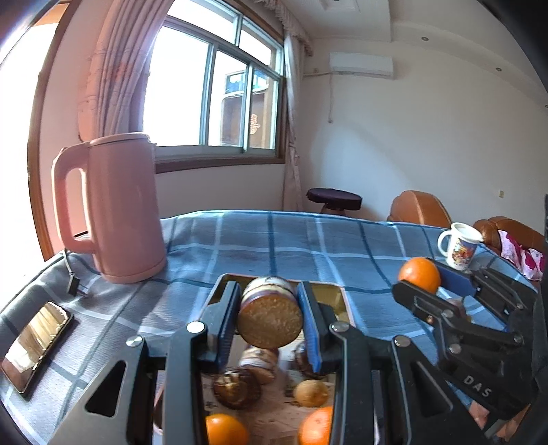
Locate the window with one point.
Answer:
[219, 92]

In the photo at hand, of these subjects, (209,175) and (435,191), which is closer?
(209,175)

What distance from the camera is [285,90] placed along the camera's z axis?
1.975 metres

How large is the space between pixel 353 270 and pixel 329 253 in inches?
2.35

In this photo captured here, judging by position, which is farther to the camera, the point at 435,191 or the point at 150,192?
the point at 435,191

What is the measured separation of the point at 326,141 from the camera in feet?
7.602

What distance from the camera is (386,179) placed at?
2117 millimetres

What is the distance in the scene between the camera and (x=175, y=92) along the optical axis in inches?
39.69

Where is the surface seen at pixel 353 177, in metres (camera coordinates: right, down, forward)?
(1.026, -0.683, 2.305)

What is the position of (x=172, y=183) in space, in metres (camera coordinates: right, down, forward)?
(-0.556, -0.298, 1.111)

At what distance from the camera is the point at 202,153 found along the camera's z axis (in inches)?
52.86

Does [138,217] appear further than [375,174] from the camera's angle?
No

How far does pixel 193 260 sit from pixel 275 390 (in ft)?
0.845

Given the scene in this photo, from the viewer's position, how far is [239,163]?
1.627 metres

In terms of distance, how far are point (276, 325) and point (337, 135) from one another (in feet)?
8.545

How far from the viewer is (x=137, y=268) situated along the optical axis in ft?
0.917

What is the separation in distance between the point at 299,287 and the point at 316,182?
8.506 ft

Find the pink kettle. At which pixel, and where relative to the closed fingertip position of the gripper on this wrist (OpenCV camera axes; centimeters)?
(113, 209), offset (-22.3, -7.1, 11.1)

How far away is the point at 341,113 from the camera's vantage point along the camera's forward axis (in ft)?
6.903

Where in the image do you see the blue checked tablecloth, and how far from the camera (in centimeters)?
[274,236], 40.5 centimeters
